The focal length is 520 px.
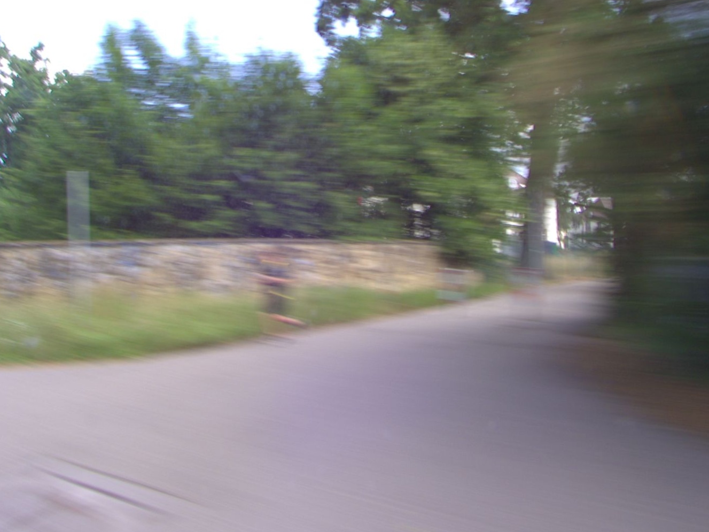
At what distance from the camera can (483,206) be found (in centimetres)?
1814

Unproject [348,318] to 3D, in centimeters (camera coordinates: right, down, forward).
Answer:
(-15, 105, 1106)

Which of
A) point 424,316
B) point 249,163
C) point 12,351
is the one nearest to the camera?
point 12,351

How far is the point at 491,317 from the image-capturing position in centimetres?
1111

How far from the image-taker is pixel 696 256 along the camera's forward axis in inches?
270

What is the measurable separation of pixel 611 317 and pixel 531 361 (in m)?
3.52

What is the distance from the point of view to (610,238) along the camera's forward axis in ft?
35.0

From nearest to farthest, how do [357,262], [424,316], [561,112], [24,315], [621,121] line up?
[561,112]
[621,121]
[24,315]
[424,316]
[357,262]

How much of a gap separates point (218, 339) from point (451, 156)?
1184 centimetres

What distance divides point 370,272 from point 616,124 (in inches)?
432

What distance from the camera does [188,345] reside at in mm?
8194

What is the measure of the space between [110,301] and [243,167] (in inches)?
235

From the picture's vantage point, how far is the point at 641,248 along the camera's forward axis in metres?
9.00

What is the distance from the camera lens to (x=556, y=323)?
10.2 m

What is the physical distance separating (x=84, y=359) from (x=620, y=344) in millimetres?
7640

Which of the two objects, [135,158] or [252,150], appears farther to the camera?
[135,158]

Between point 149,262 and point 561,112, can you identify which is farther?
point 149,262

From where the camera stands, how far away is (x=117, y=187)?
13.4m

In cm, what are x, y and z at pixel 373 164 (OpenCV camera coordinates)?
(50, -276, 1503)

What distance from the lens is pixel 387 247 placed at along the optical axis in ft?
52.4

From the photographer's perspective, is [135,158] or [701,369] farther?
[135,158]

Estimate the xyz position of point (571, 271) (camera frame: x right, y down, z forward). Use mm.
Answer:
(12742, 311, 32846)

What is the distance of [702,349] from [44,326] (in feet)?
28.1
